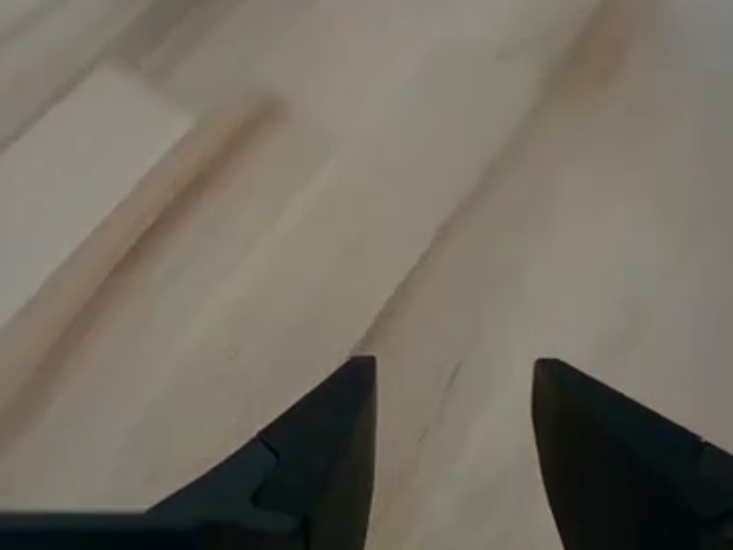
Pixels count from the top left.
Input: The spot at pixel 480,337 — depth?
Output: 21.7 cm
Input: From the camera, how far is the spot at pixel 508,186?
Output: 23.6 cm
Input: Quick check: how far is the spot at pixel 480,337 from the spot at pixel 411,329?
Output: 2.3 cm
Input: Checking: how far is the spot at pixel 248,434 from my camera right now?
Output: 20.1 cm
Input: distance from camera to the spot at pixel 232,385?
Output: 20.5 cm
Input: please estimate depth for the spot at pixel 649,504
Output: 6.5 cm
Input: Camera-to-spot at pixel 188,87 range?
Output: 23.7 cm
